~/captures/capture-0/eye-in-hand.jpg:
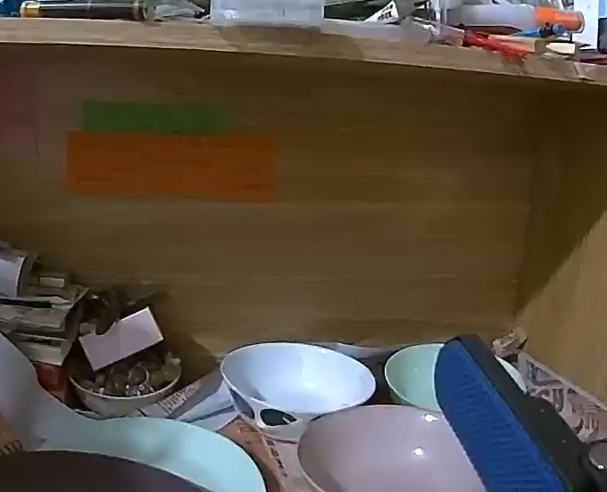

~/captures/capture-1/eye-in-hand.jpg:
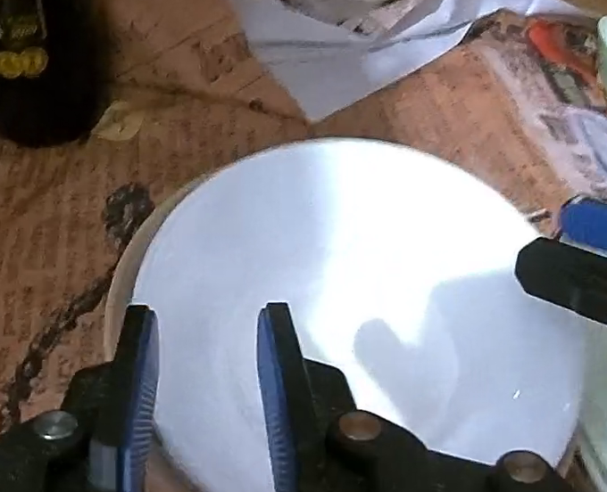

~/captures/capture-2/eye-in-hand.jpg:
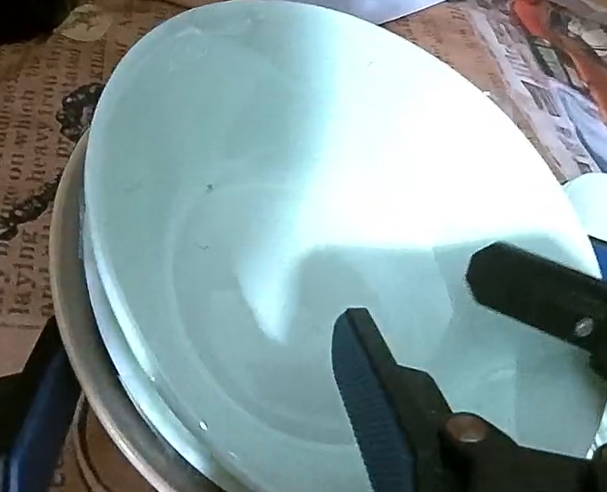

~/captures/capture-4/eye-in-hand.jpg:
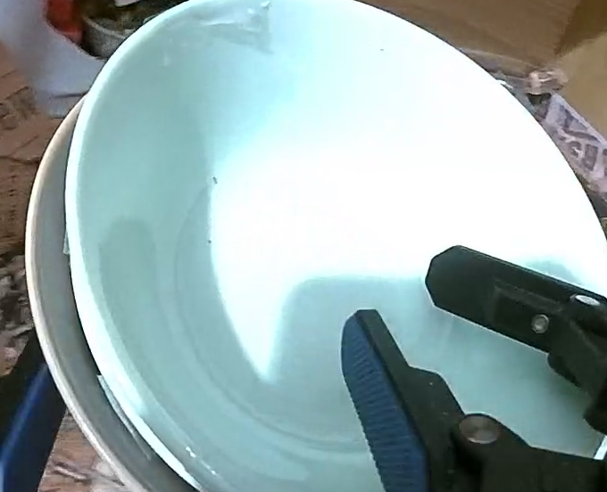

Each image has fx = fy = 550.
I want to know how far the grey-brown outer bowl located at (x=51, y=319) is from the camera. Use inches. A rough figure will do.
Somewhere near 3in.
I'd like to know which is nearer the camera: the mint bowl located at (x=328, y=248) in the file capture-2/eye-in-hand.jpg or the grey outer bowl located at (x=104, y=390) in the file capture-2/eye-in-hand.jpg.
The grey outer bowl is closer to the camera.
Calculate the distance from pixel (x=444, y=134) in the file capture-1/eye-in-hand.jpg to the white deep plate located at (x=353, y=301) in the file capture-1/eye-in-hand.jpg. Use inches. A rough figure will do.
Looks like 8in.
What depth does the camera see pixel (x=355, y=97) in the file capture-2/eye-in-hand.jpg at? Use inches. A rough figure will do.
Its depth is about 7in.
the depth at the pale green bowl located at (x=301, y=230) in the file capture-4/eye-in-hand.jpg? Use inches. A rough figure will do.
Approximately 6in.
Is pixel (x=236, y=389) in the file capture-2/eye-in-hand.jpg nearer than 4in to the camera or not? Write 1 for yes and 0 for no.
0
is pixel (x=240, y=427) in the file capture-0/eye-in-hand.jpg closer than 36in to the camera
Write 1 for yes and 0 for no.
1
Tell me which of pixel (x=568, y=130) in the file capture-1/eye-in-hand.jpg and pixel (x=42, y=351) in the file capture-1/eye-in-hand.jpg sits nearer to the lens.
Pixel (x=42, y=351) in the file capture-1/eye-in-hand.jpg, I think.
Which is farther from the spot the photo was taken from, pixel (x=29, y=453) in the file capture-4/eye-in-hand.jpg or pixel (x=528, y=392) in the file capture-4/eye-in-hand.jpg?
I'd go with pixel (x=528, y=392) in the file capture-4/eye-in-hand.jpg.
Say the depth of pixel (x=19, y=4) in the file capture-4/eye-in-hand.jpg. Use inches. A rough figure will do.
I'd estimate 10in.
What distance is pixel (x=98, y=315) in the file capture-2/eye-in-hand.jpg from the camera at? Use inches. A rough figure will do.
It's 4in away.
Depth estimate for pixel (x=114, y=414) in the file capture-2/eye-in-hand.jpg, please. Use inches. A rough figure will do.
It's about 4in away.
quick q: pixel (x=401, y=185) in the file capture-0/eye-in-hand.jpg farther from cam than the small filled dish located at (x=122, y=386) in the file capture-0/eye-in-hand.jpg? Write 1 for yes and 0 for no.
1
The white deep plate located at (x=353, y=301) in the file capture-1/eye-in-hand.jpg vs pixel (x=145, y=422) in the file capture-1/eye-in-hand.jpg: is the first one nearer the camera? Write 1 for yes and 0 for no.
0
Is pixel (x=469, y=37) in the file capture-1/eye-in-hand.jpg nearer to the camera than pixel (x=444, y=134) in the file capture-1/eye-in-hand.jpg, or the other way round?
It's pixel (x=444, y=134) in the file capture-1/eye-in-hand.jpg.
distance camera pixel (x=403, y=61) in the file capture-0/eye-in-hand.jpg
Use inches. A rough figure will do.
I'd say 13in.
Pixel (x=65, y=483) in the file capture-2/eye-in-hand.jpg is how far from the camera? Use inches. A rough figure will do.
Close to 5in.
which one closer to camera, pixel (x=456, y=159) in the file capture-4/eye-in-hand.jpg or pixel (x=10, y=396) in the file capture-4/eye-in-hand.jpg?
Pixel (x=10, y=396) in the file capture-4/eye-in-hand.jpg is nearer the lens.
